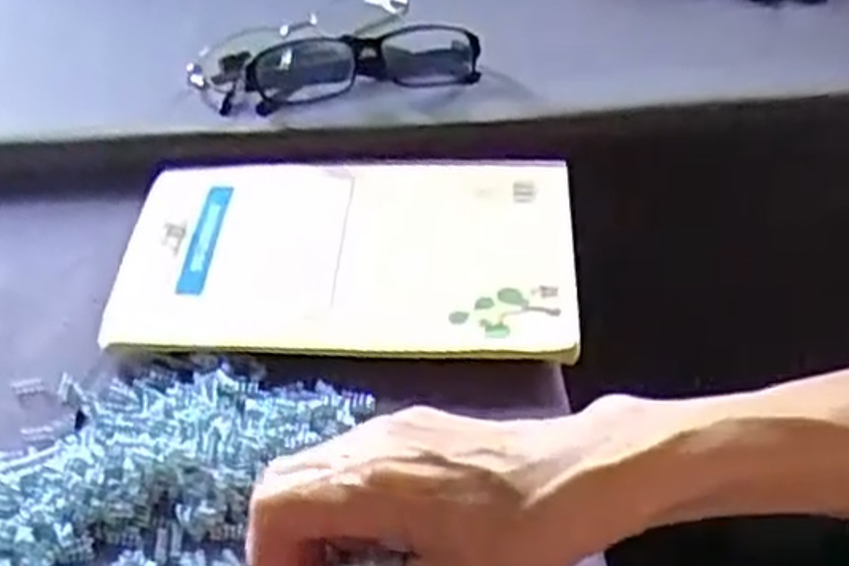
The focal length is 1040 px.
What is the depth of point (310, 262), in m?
0.477
